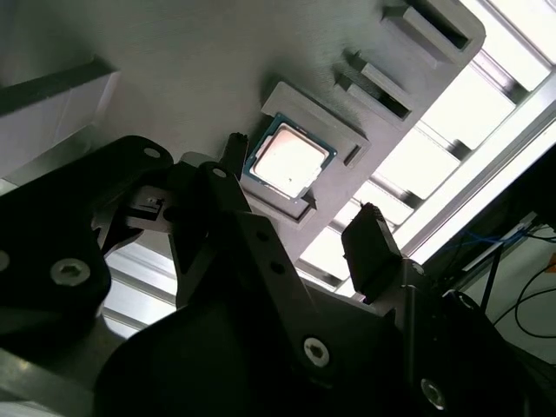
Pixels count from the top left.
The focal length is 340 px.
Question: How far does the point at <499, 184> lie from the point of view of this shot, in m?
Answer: About 0.211 m.

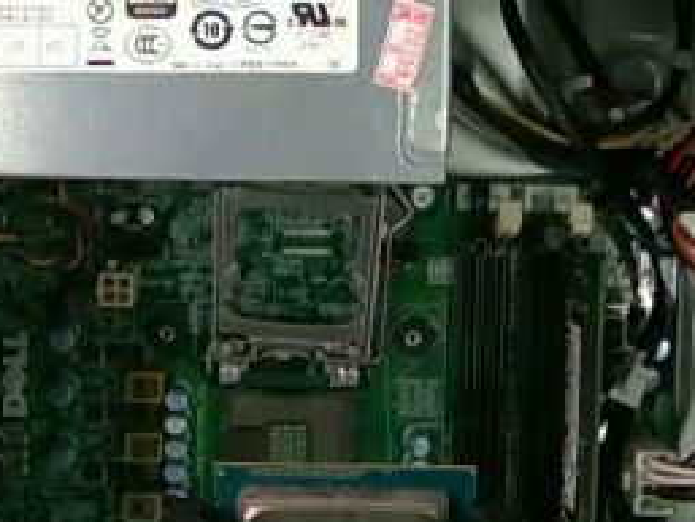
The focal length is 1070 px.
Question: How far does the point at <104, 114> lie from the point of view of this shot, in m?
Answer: About 0.180 m.

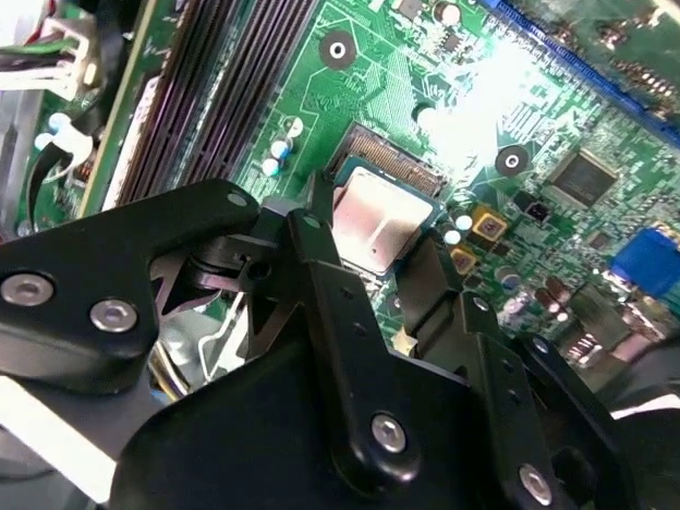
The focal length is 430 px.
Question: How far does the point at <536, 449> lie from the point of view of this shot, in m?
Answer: About 0.076 m.

